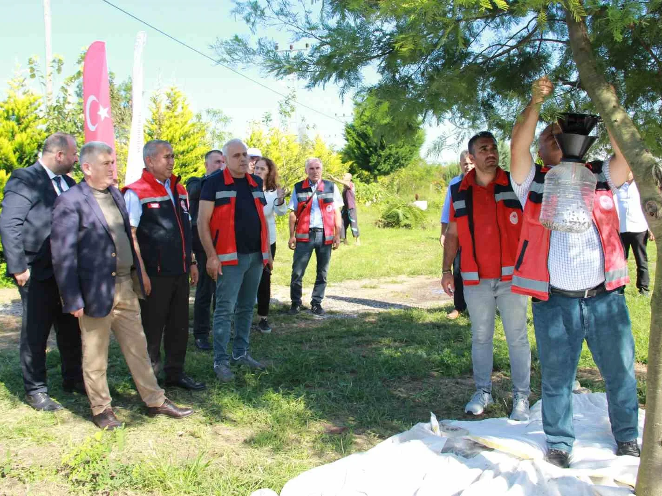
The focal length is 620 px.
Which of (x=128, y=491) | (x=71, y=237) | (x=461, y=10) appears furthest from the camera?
(x=71, y=237)

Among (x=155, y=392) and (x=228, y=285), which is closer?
(x=155, y=392)

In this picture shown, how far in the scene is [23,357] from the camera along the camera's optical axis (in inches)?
193

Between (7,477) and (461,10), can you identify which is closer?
(461,10)

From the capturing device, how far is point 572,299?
3.48m

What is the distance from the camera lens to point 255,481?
11.6 feet

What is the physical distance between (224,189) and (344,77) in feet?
6.51

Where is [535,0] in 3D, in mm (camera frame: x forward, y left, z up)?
(2263, -747, 904)

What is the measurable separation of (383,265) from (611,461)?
9735mm

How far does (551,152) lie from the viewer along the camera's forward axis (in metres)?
3.81

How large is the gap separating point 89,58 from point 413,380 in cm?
658

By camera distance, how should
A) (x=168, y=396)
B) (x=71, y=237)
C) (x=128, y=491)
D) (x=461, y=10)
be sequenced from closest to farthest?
(x=461, y=10) → (x=128, y=491) → (x=71, y=237) → (x=168, y=396)

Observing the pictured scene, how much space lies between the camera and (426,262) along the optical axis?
1344cm

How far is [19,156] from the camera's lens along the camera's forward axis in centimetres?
1063

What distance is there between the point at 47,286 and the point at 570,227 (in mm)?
3886

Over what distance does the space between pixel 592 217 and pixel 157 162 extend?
333 cm

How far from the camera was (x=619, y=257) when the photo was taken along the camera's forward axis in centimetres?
344

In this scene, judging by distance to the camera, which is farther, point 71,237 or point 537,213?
point 71,237

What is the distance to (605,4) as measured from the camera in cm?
260

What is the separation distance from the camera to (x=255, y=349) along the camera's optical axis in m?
6.48

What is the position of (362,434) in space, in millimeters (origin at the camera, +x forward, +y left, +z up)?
(4202, -211, -1261)

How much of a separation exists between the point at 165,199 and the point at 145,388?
1.54 meters

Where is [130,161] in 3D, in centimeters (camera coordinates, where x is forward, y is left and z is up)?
(891, 286, 124)
